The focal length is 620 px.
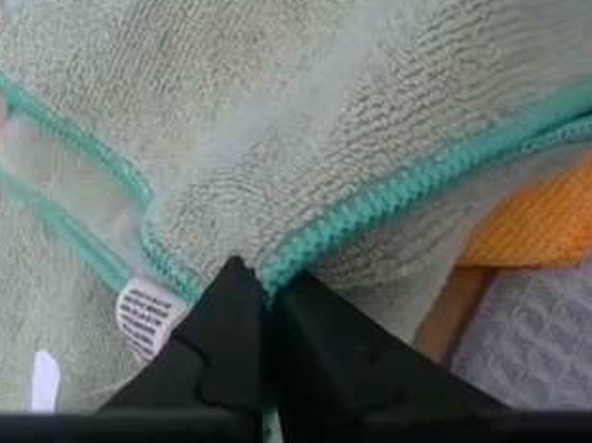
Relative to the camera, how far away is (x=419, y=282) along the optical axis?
0.404 ft

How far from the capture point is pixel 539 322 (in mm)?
159

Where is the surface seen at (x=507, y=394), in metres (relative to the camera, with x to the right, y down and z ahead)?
(0.049, 0.040, 0.155)

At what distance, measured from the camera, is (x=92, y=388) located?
177 millimetres

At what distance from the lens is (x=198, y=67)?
13.6cm

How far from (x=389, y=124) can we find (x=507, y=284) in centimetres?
7.6

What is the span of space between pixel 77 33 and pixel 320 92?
0.235 feet

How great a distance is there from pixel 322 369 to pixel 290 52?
0.076 metres

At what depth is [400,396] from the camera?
0.209 feet

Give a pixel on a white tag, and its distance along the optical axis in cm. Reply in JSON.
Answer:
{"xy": [145, 316], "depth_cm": 11.7}

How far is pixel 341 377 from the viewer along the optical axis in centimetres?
6.8

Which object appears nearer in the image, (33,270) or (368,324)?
(368,324)

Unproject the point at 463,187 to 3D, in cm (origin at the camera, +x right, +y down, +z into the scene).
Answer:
(2.9, -0.6, 11.5)

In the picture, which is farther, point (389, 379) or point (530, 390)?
point (530, 390)

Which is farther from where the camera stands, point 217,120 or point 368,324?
point 217,120

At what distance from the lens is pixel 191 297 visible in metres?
0.106

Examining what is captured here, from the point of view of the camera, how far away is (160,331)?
0.113m
